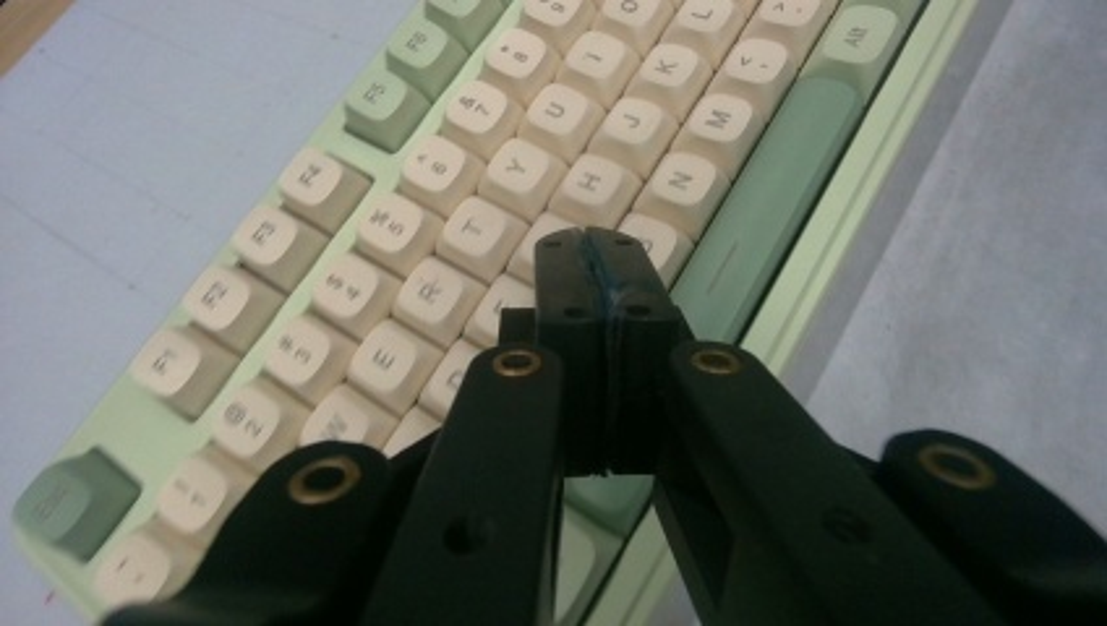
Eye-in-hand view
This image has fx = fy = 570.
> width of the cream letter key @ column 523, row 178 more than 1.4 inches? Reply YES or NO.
NO
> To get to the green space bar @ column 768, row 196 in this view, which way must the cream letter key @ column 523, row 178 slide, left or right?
right
